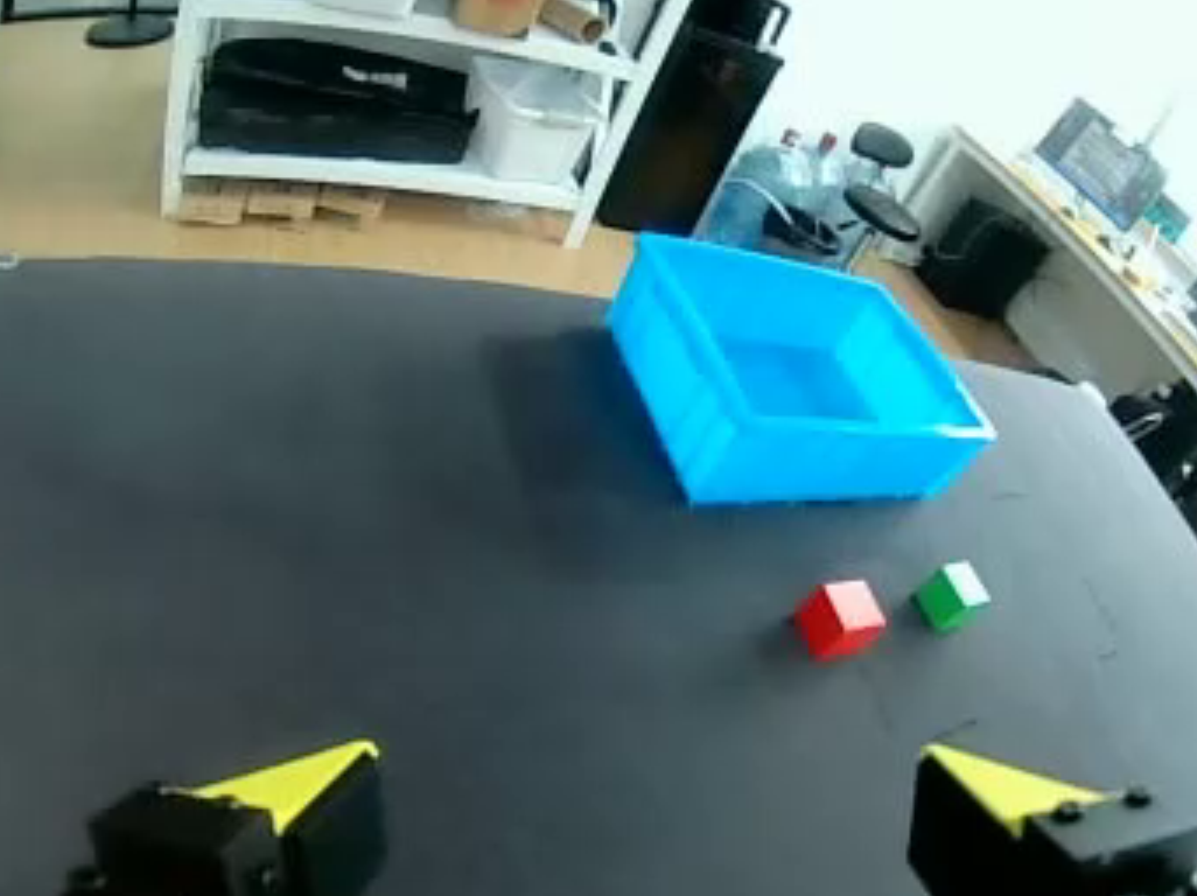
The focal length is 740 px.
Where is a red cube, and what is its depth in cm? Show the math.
Position in the image: (841, 624)
Edges: (799, 638), (878, 599)
Size in the image = sqrt((878 - 799)**2 + (638 - 599)**2) = 88 px
True size ~ 4.6 cm
Depth = focal length * true size / size in the image = 740 * 4.6 / 88 = 38.7 cm
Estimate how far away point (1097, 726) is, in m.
0.423
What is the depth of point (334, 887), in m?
0.081
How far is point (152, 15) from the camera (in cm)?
190.8
